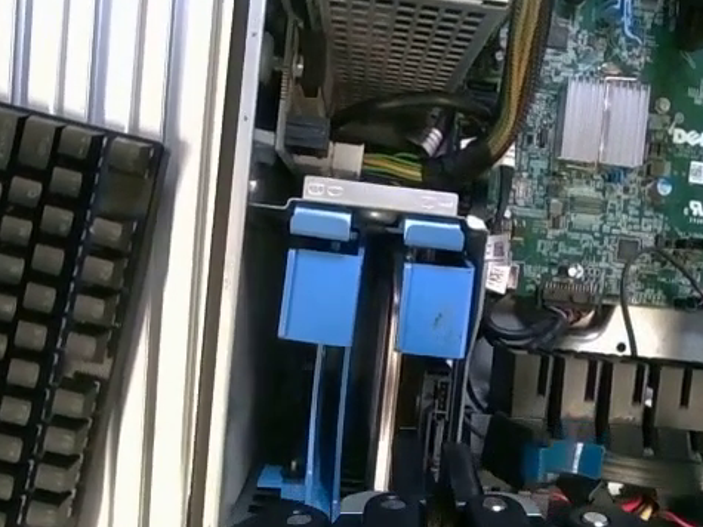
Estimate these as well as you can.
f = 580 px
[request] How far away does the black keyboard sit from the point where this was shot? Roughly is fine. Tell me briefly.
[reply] Roughly 28 cm from the viewpoint.
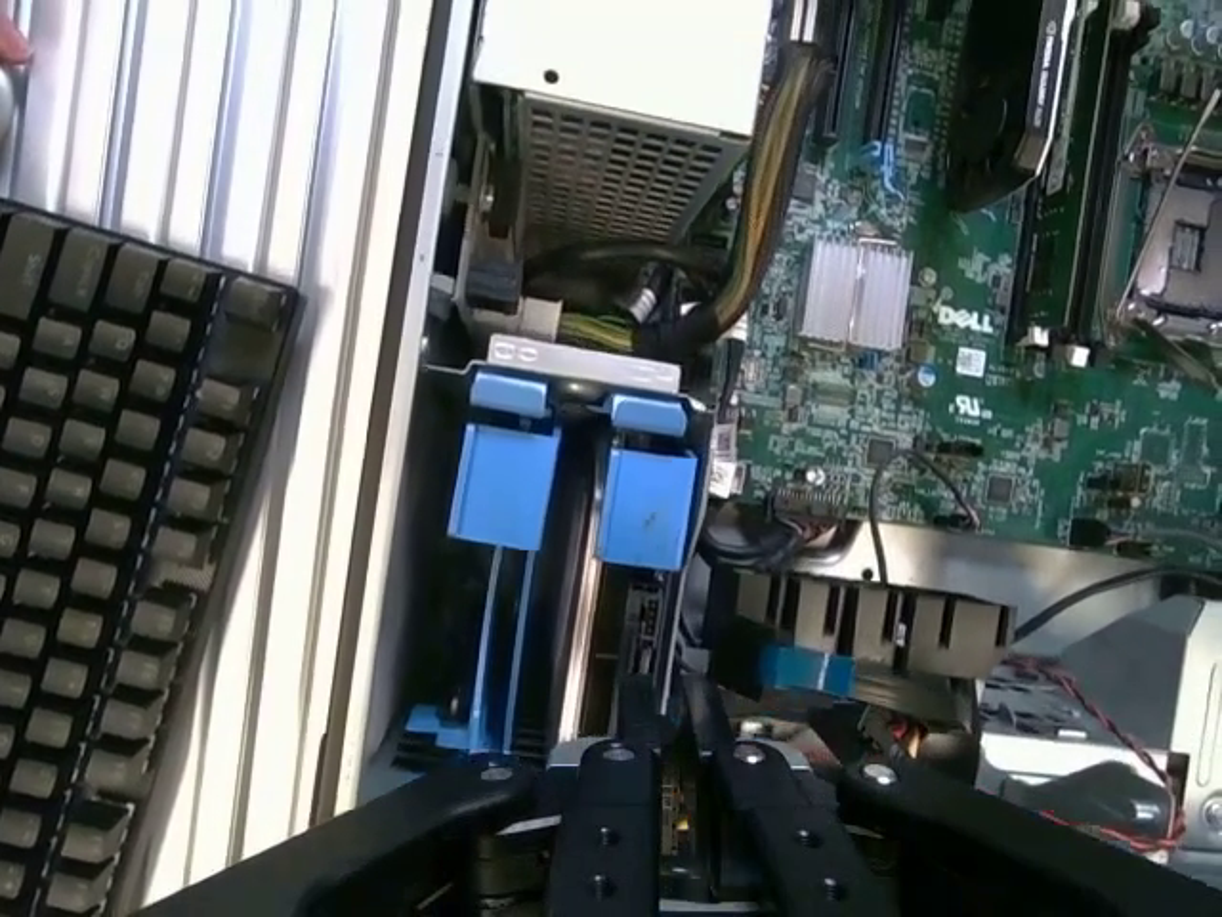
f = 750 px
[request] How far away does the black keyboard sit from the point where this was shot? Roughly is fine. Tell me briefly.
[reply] Roughly 28 cm from the viewpoint.
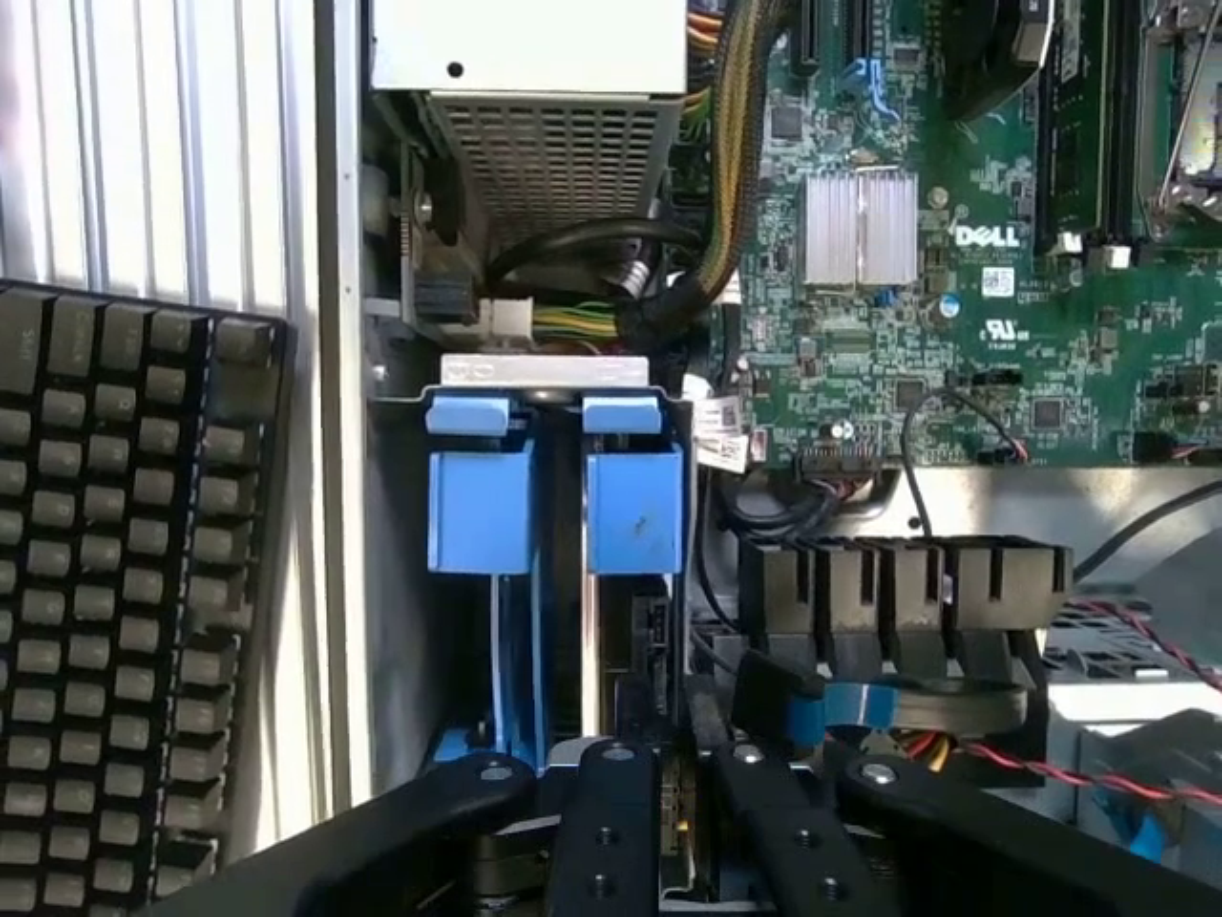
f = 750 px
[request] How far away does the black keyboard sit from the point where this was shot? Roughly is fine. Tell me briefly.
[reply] Roughly 28 cm from the viewpoint.
